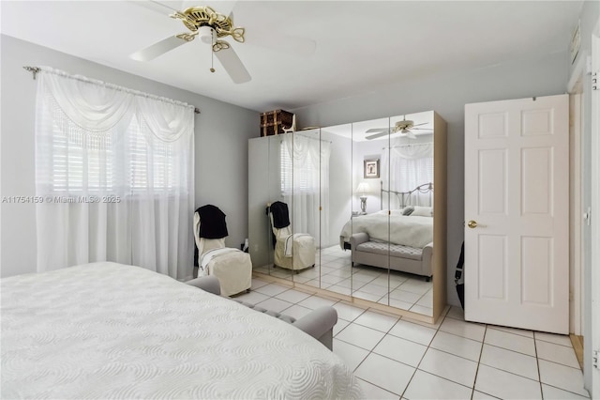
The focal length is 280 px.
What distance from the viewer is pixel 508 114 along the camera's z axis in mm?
2609

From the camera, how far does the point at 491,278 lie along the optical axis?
8.87 feet

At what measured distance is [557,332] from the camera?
2500mm

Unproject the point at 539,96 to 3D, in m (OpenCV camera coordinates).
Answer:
(2.30, -1.00, 2.72)

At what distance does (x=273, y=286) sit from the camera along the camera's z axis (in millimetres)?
3857

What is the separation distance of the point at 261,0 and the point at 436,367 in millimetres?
2861

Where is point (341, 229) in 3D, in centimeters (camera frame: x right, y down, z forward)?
(51, 36, 346)

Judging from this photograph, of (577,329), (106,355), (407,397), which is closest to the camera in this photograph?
(106,355)

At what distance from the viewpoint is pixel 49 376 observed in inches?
36.2

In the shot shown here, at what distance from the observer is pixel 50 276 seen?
6.29ft

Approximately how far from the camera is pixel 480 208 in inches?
108

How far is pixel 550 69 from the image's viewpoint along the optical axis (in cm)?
266

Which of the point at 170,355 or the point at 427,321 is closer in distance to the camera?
the point at 170,355

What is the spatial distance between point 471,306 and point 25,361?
3.22 m

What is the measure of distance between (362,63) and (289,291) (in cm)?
280

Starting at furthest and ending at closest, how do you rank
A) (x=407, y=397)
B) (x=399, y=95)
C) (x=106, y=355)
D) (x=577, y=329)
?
1. (x=399, y=95)
2. (x=577, y=329)
3. (x=407, y=397)
4. (x=106, y=355)

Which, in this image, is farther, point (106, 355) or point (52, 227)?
point (52, 227)

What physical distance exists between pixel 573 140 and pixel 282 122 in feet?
10.2

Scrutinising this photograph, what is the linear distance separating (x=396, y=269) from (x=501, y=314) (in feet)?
3.28

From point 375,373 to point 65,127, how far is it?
11.0ft

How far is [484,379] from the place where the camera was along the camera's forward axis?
6.38ft

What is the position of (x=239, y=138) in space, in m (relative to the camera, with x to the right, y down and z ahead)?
(-0.92, -0.94, 4.32)

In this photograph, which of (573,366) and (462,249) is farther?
(462,249)
